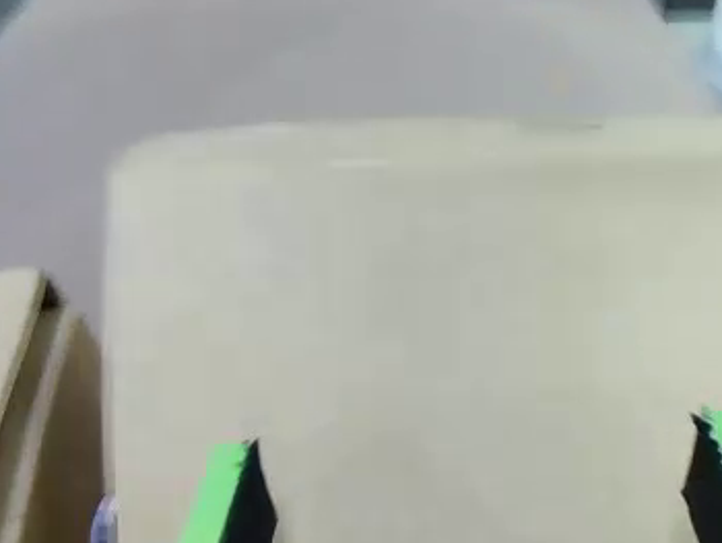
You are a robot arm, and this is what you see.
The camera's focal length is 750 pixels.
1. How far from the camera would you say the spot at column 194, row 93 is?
Around 50.4 centimetres.
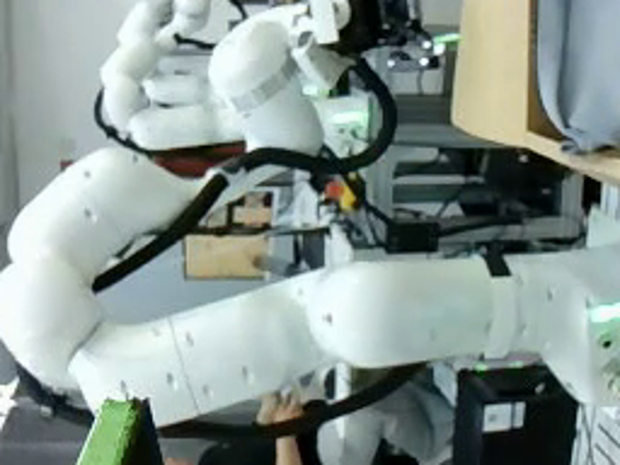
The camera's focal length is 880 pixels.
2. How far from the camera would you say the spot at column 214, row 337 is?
Around 89.2 centimetres.
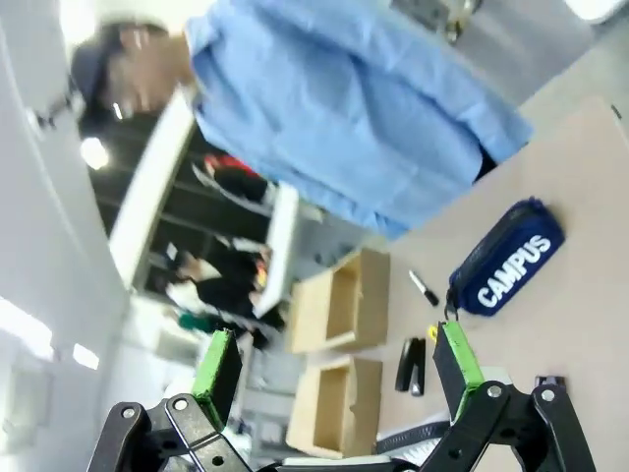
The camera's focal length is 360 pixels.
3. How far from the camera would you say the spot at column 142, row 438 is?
Around 8.4 centimetres.
